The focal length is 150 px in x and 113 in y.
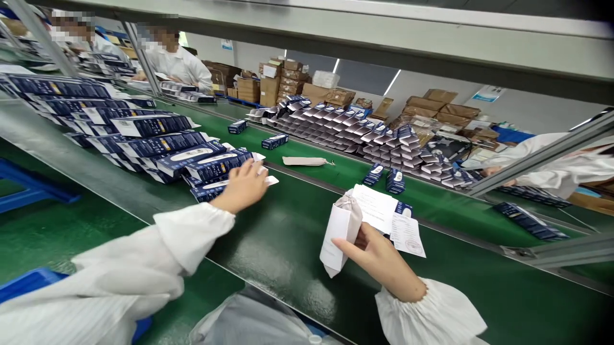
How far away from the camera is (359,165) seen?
70.7 centimetres

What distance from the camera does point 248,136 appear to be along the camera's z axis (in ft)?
2.61

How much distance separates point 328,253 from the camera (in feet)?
0.85

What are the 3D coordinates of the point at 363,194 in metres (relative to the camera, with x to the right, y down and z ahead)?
(0.152, 0.071, 0.386)

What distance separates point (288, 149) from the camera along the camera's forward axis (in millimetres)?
749

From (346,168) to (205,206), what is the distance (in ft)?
1.84

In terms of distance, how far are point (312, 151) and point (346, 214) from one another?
0.58 m

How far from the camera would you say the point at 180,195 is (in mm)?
386

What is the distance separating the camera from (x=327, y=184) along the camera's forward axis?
52.9 centimetres

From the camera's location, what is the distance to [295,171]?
573mm

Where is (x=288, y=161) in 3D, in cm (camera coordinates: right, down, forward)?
(-5.8, -6.2, 59.9)

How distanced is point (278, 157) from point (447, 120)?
386.4 centimetres

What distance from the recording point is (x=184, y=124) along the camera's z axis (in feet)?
1.52

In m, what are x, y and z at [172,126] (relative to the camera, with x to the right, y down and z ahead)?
(-0.364, -0.176, 0.420)

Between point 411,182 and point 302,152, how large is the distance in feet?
1.80

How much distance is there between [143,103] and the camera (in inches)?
33.99
